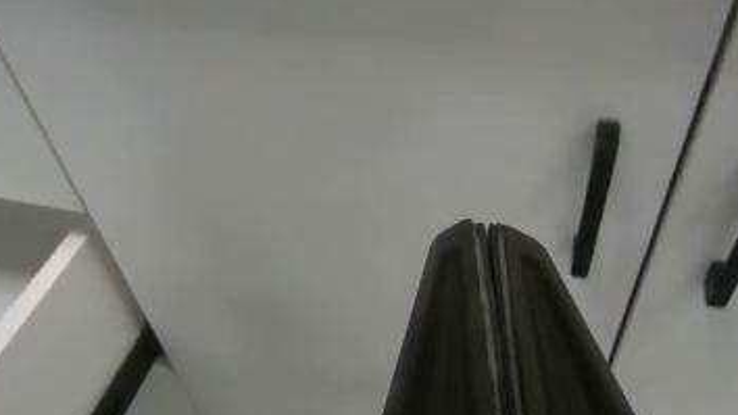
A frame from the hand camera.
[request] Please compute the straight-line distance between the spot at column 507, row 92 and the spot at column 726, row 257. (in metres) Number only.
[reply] 0.18
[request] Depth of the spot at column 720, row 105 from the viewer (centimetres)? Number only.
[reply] 34
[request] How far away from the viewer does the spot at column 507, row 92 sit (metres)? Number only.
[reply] 0.36
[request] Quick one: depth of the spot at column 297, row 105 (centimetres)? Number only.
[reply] 40
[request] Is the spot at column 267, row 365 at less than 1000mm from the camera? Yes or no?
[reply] Yes.
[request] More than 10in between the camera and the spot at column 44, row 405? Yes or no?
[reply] Yes.
